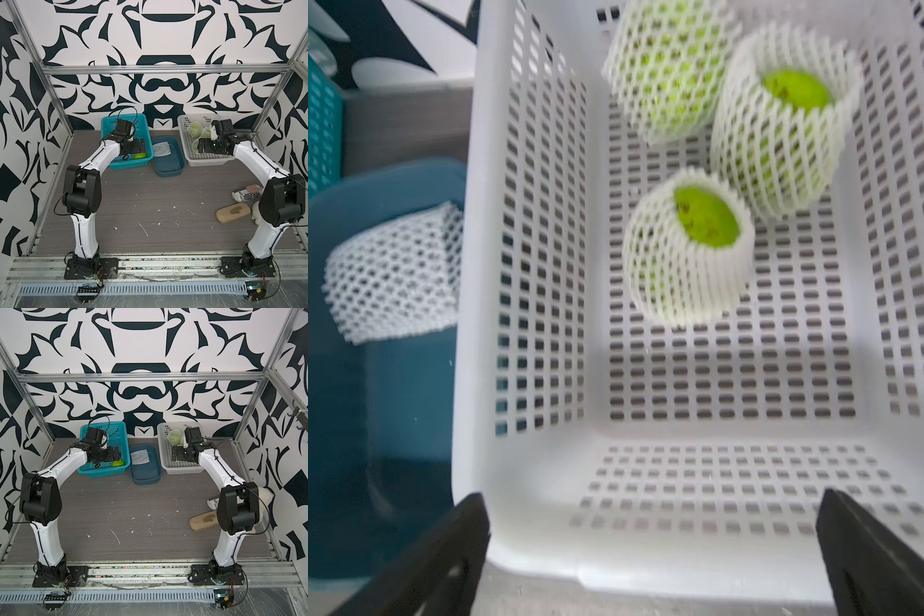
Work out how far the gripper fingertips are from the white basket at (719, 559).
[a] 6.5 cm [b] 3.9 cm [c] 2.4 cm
a

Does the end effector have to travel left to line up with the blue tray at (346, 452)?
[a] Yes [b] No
a

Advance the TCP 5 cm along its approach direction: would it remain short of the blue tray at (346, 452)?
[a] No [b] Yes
b

